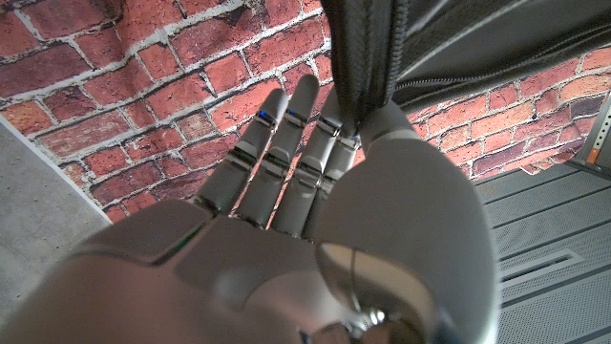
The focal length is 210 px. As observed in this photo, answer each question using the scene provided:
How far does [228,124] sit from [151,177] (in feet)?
1.00

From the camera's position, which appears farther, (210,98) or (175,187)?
(175,187)

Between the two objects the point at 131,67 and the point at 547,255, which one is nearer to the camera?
the point at 131,67

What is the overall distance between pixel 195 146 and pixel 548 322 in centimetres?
166.3

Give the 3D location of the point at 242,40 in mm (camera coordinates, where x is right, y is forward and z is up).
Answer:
(-144, 460, 278)

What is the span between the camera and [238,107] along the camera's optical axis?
514 mm

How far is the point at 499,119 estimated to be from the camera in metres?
0.68

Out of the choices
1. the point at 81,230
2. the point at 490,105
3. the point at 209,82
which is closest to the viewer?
the point at 209,82

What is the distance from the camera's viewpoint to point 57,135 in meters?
0.52

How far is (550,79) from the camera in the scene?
0.65 m

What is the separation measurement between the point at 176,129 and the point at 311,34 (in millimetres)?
396

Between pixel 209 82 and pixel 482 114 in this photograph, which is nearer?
pixel 209 82

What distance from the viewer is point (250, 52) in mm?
475

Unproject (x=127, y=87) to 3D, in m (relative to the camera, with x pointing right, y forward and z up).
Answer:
(-0.445, 0.519, 0.208)

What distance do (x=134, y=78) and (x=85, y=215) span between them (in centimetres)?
37.3

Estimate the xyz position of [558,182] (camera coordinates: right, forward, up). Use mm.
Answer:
(1796, 1528, -17)

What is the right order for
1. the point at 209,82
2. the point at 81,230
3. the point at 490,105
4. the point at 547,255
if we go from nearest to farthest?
the point at 209,82 → the point at 81,230 → the point at 490,105 → the point at 547,255

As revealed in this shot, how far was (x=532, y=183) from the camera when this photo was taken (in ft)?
5.15

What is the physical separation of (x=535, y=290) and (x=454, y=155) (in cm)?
99.3

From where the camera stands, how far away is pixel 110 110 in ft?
1.75

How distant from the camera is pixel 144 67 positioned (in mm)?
469

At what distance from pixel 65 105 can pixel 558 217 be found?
2347mm

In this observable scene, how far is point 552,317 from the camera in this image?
101.8 centimetres
